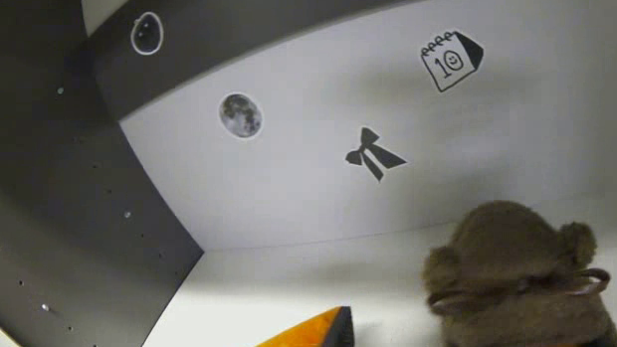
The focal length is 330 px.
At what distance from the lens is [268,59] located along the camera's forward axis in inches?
8.96

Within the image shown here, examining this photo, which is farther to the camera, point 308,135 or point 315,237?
point 315,237

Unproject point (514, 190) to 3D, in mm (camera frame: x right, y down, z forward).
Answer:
(166, 17, 219)

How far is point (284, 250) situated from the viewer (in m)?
0.325

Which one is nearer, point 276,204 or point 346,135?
point 346,135

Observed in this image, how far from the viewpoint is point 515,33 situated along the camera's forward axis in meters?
0.159

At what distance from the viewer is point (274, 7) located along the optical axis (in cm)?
20.5

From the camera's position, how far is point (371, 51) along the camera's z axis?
201 millimetres

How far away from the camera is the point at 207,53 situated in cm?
24.0

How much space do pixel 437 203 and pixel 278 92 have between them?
0.164 m

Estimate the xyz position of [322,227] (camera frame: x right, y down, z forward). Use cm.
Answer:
(1.2, 5.7, 29.9)

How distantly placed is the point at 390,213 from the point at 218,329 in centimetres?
20.0

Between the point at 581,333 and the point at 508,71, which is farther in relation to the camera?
the point at 508,71

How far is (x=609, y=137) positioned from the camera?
16.5 centimetres

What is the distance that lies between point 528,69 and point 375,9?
0.381 feet

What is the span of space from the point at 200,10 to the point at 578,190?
363 mm

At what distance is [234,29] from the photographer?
0.223 meters
